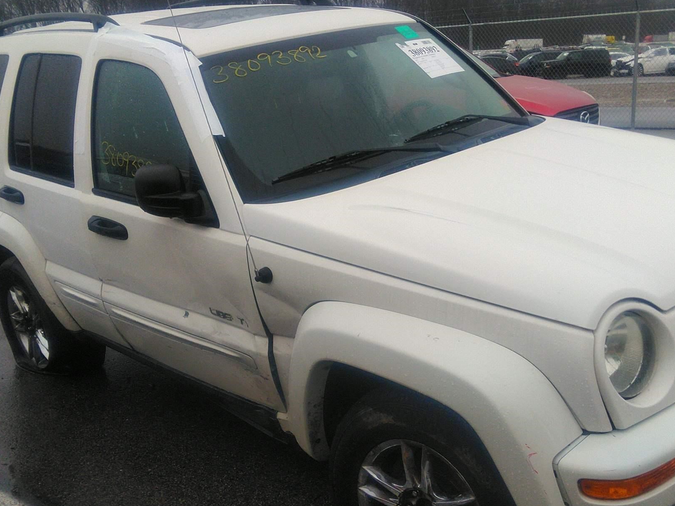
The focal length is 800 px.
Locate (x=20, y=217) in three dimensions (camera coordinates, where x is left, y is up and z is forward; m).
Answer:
(1.64, 0.18, 4.24)

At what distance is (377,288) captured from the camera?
95.1 inches

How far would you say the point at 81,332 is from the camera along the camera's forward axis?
426cm

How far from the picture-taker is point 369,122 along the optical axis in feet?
10.8

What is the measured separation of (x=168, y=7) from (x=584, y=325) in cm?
251

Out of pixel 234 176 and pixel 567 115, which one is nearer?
pixel 234 176

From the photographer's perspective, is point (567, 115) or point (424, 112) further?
point (567, 115)

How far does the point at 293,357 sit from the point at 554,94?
680 centimetres

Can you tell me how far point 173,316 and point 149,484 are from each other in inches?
33.4

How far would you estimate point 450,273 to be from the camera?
7.46 feet

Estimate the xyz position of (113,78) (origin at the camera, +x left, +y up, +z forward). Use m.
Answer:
(0.95, 0.74, 3.51)

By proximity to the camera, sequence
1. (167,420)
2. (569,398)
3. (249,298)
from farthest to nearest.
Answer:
(167,420) > (249,298) > (569,398)

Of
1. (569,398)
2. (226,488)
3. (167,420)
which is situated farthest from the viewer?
(167,420)

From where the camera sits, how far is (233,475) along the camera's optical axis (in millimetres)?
3598

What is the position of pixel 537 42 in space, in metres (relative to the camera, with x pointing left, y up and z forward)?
(-5.51, 5.79, 22.03)

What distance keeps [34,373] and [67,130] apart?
1.90 metres

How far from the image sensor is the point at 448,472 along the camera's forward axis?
94.8 inches

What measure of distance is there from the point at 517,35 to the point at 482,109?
17781 millimetres

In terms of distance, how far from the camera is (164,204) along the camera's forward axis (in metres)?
2.91

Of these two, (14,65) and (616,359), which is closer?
(616,359)

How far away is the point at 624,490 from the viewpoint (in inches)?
79.7

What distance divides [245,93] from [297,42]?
0.46 m

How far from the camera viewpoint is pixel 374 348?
234 cm
